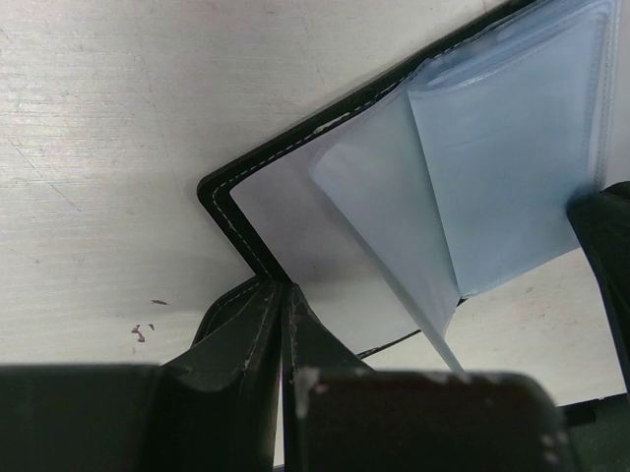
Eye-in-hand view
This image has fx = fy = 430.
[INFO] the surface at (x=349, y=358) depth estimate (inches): 3
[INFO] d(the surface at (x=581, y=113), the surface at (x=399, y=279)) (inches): 3
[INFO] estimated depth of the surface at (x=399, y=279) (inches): 6
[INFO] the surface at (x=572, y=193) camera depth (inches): 6
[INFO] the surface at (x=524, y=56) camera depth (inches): 5
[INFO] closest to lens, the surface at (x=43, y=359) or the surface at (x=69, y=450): surface at (x=69, y=450)
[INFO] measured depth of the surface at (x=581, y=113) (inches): 6
